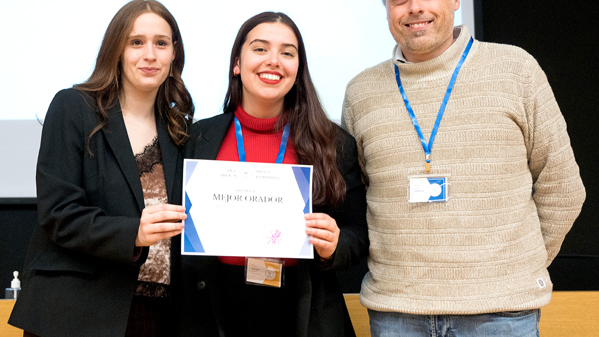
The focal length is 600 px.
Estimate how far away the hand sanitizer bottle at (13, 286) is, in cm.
240.2
